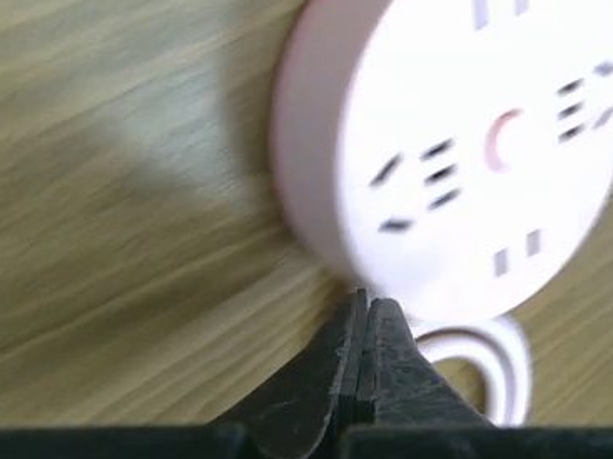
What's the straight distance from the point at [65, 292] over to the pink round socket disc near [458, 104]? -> Approximately 3.6 inches
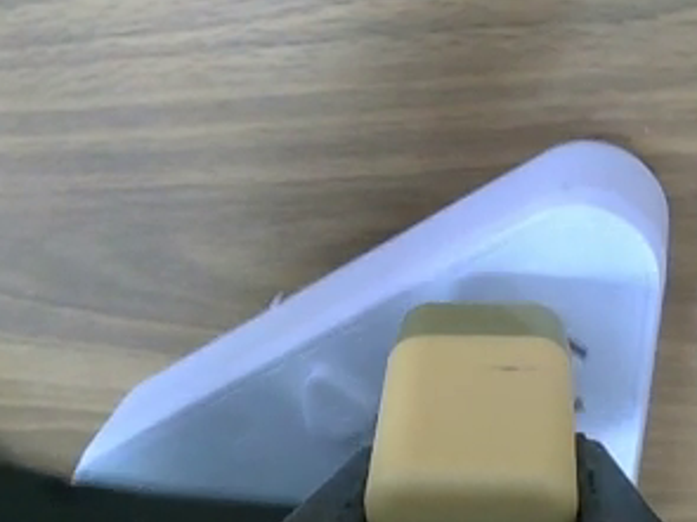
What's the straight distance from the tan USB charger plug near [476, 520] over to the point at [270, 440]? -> Approximately 3.0 inches
